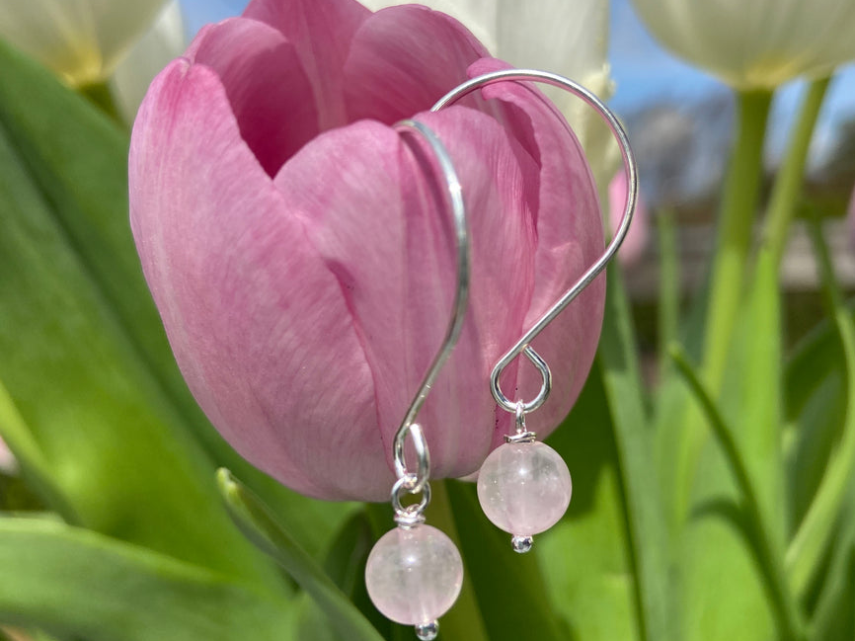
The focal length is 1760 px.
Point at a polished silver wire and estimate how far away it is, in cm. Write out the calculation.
Position in the image: (445, 350)
Edge pixels: (410, 520), (442, 142)
Span in pixels = √((442 − 410)² + (520 − 142)²) = 379 px
Physical span ≈ 2.9 cm
Depth = focal length × physical span ÷ span in pixels = 1760 × 2.9 ÷ 379 = 13.5 cm
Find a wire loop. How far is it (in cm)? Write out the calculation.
Position in the image: (596, 263)
Edge pixels: (542, 403), (561, 74)
Span in pixels = √((561 − 542)² + (403 − 74)²) = 330 px
Physical span ≈ 2.7 cm
Depth = focal length × physical span ÷ span in pixels = 1760 × 2.7 ÷ 330 = 14.4 cm
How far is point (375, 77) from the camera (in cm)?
15.5
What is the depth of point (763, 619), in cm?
20.2
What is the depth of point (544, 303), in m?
0.144
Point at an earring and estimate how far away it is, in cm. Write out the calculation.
Position in the image: (414, 545)
Edge pixels: (418, 634), (442, 144)
Span in pixels = √((442 − 418)² + (634 − 144)²) = 491 px
Physical span ≈ 4.0 cm
Depth = focal length × physical span ÷ span in pixels = 1760 × 4.0 ÷ 491 = 14.3 cm
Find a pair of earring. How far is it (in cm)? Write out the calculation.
Position in the image: (519, 461)
Edge pixels: (427, 639), (556, 73)
Span in pixels = √((556 − 427)² + (639 − 73)²) = 581 px
Physical span ≈ 4.7 cm
Depth = focal length × physical span ÷ span in pixels = 1760 × 4.7 ÷ 581 = 14.2 cm
